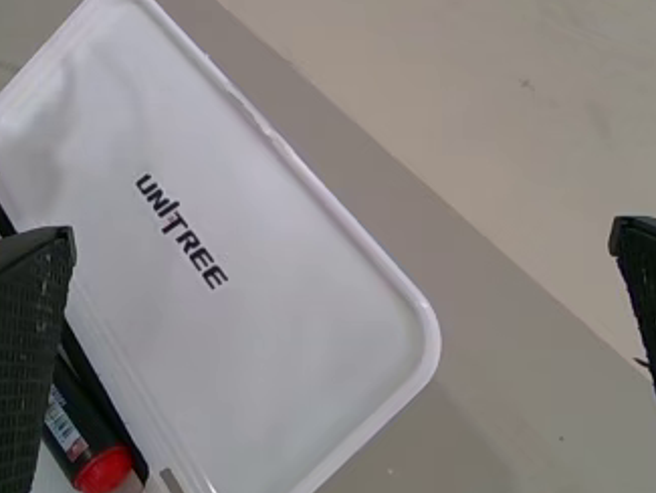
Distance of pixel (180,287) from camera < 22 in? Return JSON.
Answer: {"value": true}
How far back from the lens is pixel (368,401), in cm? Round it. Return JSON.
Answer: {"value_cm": 22}
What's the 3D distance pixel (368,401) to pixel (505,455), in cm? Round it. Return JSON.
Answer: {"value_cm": 9}
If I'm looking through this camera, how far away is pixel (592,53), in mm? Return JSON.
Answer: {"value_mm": 530}
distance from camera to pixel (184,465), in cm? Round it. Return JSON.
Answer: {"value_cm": 24}
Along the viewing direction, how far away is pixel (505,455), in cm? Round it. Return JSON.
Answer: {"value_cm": 29}
